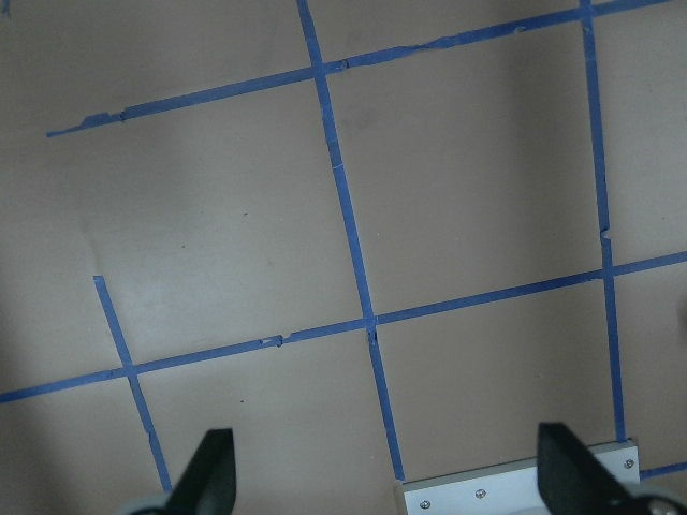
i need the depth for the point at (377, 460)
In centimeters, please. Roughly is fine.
54 centimeters

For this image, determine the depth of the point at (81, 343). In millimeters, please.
497 millimeters

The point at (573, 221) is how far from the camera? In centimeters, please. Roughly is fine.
48 centimeters

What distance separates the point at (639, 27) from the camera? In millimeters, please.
435 millimeters

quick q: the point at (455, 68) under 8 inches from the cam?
No

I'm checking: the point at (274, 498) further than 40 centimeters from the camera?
Yes

